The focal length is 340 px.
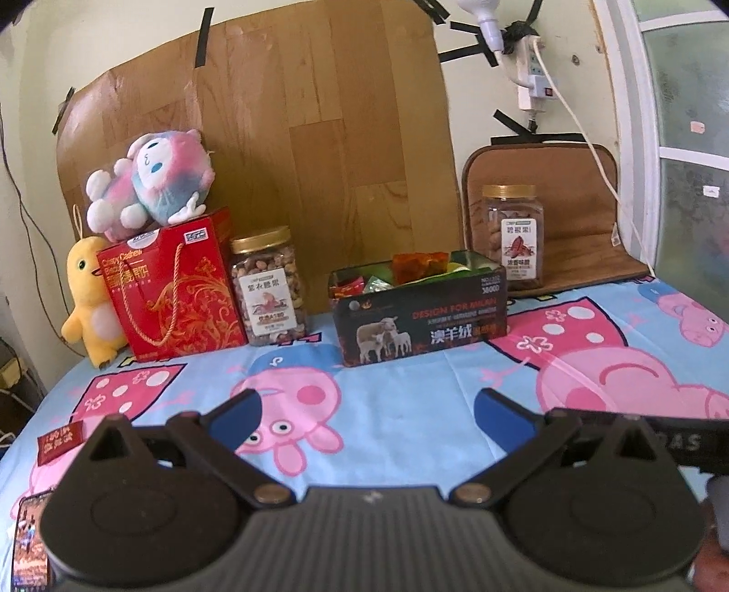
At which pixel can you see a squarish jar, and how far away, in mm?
[513, 237], 460 mm

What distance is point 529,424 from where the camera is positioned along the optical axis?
0.097m

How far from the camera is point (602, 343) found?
32.4 centimetres

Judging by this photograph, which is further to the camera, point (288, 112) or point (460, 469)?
point (288, 112)

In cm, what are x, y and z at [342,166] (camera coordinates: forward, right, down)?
(49.9, -4.8, -23.1)

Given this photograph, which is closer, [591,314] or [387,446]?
[387,446]

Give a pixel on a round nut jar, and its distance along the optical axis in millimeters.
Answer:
(269, 287), 423 millimeters

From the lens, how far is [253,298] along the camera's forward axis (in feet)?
1.391

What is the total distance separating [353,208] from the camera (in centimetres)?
53.1

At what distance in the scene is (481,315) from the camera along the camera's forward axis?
36.6 cm

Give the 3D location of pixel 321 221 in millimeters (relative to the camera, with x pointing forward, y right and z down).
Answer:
(533, -83, -149)

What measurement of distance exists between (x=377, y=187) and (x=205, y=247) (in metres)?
0.280

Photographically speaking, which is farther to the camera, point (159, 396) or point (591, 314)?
point (591, 314)

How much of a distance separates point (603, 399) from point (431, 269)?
0.831 ft

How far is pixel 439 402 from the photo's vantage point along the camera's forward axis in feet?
0.972

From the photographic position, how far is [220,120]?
442mm

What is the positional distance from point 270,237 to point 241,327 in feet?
0.443

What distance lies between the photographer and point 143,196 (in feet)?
1.207

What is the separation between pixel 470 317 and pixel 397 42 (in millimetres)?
445

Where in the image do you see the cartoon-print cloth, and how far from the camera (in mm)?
(410, 387), 324 mm
